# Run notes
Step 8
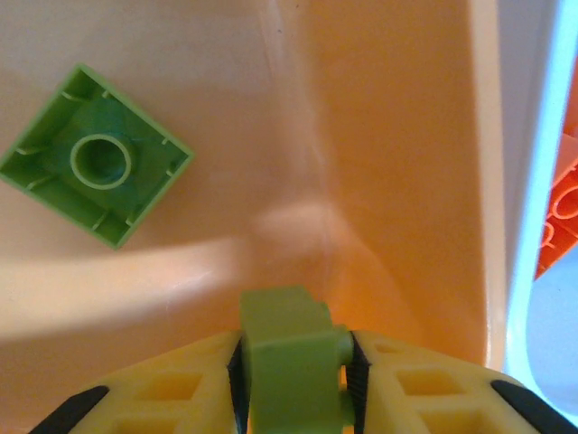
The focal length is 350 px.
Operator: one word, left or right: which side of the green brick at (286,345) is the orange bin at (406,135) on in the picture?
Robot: right
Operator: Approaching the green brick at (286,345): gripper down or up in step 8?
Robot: up
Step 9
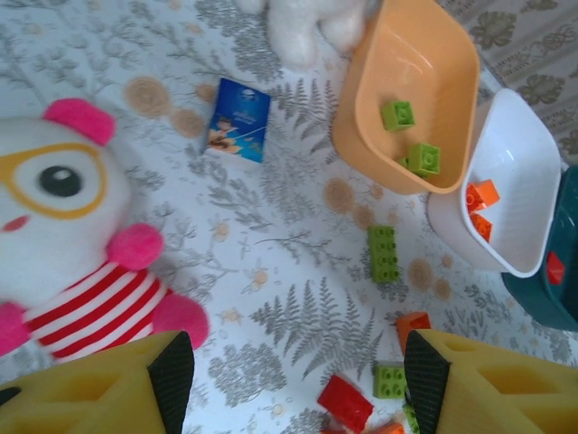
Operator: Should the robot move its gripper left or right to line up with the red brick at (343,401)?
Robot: right
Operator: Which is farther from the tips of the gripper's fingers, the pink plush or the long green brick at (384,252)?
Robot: long green brick
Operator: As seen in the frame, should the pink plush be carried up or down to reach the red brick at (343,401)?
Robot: down
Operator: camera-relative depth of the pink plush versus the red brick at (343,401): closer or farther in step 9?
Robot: closer
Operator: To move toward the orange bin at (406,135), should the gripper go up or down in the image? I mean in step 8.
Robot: up
